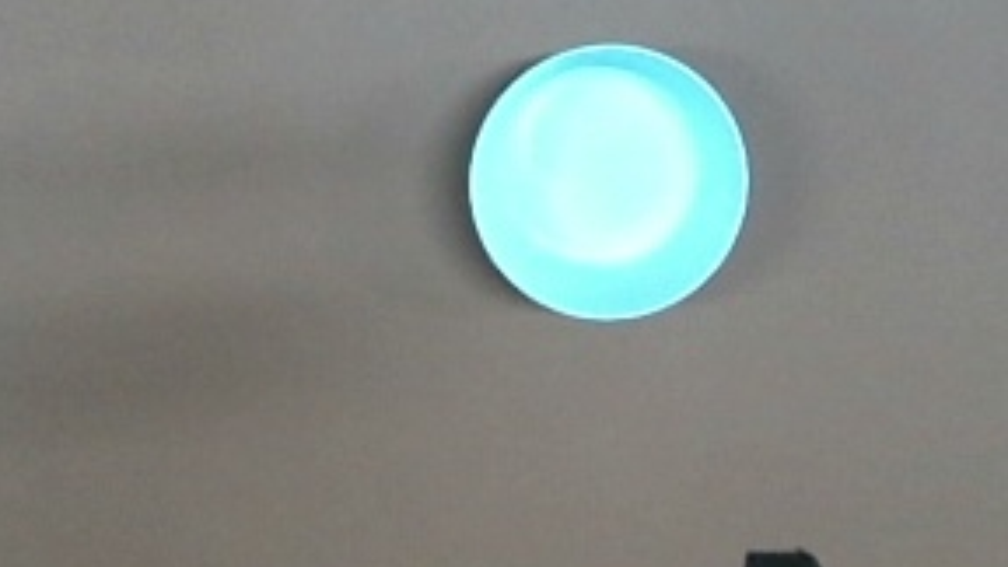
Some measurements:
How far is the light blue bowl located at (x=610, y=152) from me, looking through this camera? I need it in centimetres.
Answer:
About 60.9 centimetres
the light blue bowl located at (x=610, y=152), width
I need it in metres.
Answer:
About 0.121 metres
